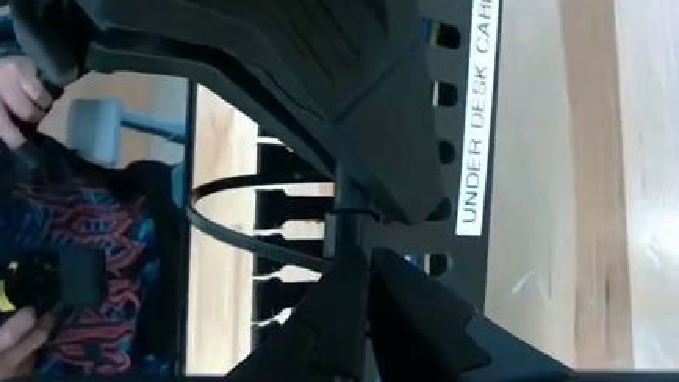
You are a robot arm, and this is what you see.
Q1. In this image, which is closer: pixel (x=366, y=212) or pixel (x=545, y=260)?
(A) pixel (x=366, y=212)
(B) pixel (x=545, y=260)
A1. A

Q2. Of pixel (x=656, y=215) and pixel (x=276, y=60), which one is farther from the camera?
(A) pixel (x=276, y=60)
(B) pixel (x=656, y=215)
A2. B

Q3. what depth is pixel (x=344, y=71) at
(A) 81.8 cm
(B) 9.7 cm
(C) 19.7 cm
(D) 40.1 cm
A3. B

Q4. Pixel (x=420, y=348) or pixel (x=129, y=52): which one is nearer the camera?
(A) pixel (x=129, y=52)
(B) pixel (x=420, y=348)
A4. B

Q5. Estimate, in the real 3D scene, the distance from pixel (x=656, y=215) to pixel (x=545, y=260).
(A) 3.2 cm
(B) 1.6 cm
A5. A

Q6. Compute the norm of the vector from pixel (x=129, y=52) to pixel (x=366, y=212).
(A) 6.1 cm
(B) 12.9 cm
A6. A

